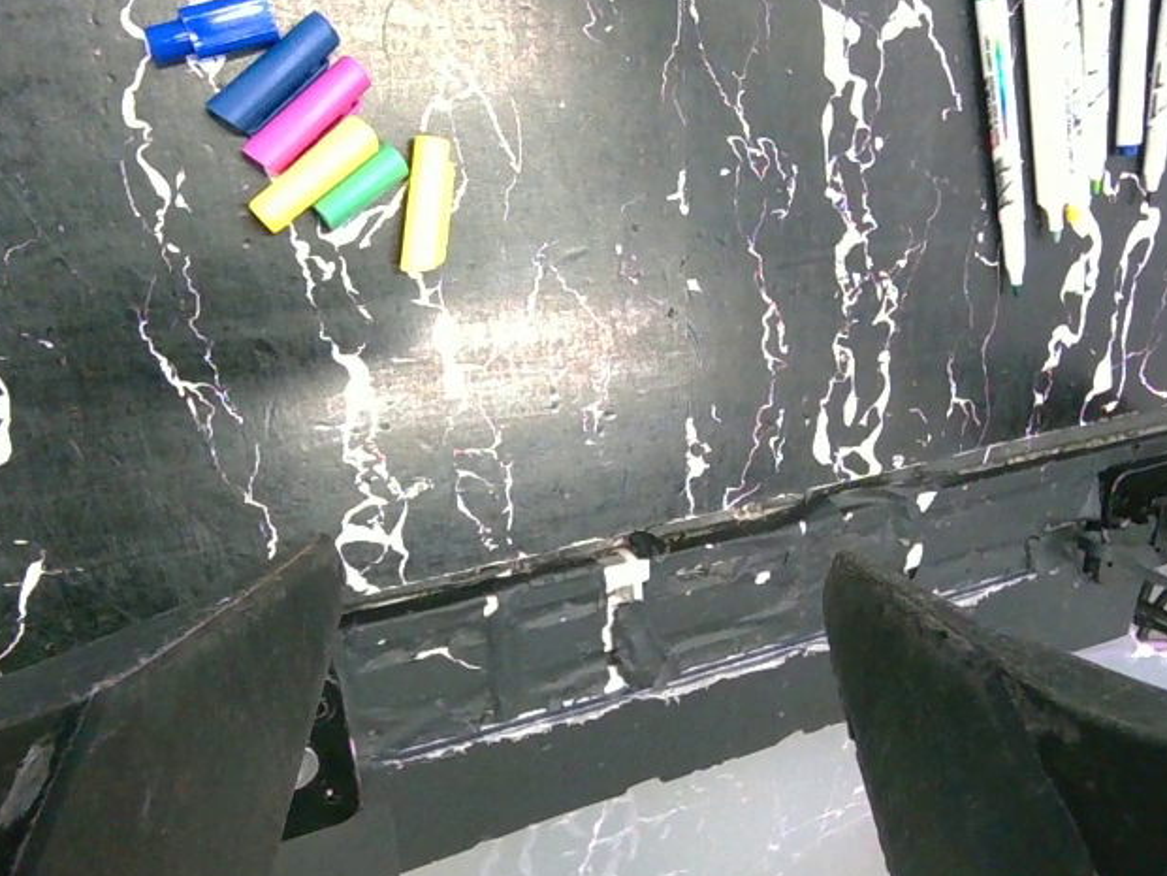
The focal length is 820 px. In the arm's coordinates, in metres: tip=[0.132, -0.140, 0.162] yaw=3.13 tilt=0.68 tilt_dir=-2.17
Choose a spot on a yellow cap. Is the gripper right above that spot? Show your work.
Yellow cap: at (347, 146)
Going straight down, the gripper lands at: (408, 379)
Gap right in the image ≈ -0.016 m
Gap up in the image ≈ 0.076 m
Image right, in the arm's axes = (cos(yaw), sin(yaw)) = (cos(3.13), sin(3.13)) = (-1.000, 0.012)
Image up, in the arm's axes = (-sin(yaw), cos(yaw)) = (-0.012, -1.000)
Move = gap right × image right + gap up × image up = -0.016 × (-1.000, 0.012) + 0.076 × (-0.012, -1.000) = (0.015, -0.076) m
New position = tip + move = (0.132, -0.140) + (0.015, -0.076) = (0.147, -0.216) m
Distance to move = √(0.015² + (-0.076)²) = 0.077 m
Lined up (within 0.02 m)? 0.077 ≥ 0.02, so no
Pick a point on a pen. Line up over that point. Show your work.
Pen: at (994, 46)
Going straight down, the gripper lands at: (408, 379)
Gap right in the image ≈ 0.245 m
Gap up in the image ≈ 0.119 m
Image right, in the arm's axes = (cos(yaw), sin(yaw)) = (cos(3.13), sin(3.13)) = (-1.000, 0.012)
Image up, in the arm's axes = (-sin(yaw), cos(yaw)) = (-0.012, -1.000)
Move = gap right × image right + gap up × image up = 0.245 × (-1.000, 0.012) + 0.119 × (-0.012, -1.000) = (-0.246, -0.116) m
New position = tip + move = (0.132, -0.140) + (-0.246, -0.116) = (-0.114, -0.256) m
Distance to move = √((-0.246)² + (-0.116)²) = 0.272 m
Lined up to begin with (within 0.02 m)? 0.272 ≥ 0.02, so no
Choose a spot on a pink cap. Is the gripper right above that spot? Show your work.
Pink cap: at (330, 97)
Going straight down, the gripper lands at: (408, 379)
Gap right in the image ≈ -0.020 m
Gap up in the image ≈ 0.089 m
Image right, in the arm's axes = (cos(yaw), sin(yaw)) = (cos(3.13), sin(3.13)) = (-1.000, 0.012)
Image up, in the arm's axes = (-sin(yaw), cos(yaw)) = (-0.012, -1.000)
Move = gap right × image right + gap up × image up = -0.020 × (-1.000, 0.012) + 0.089 × (-0.012, -1.000) = (0.019, -0.089) m
New position = tip + move = (0.132, -0.140) + (0.019, -0.089) = (0.151, -0.229) m
Distance to move = √(0.019² + (-0.089)²) = 0.091 m
Lined up (within 0.02 m)? 0.091 ≥ 0.02, so no
